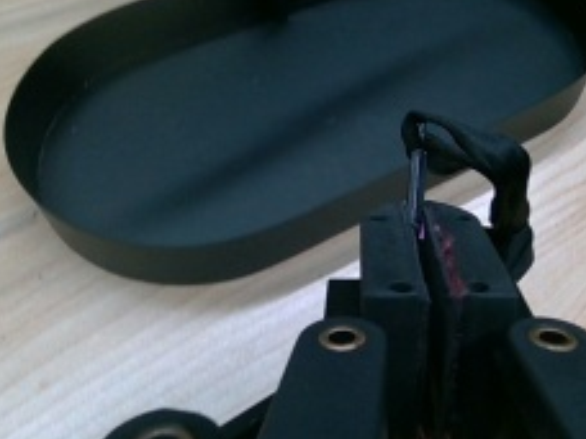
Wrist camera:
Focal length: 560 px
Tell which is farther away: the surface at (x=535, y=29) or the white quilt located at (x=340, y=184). Not in this picture.
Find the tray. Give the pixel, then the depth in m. (x=137, y=255), 0.211 m
